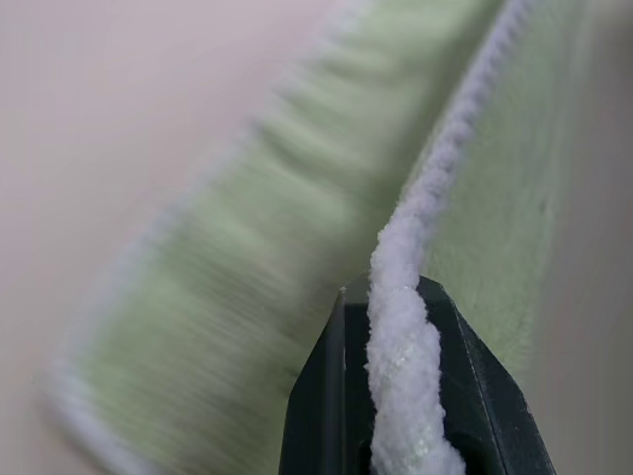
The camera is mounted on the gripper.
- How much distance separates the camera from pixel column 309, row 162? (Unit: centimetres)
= 21
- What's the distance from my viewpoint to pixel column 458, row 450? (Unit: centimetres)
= 6
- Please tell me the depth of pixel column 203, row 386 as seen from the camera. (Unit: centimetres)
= 15
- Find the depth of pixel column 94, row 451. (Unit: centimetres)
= 14
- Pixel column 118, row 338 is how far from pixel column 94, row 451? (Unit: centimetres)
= 4
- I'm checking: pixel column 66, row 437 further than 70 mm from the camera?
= yes
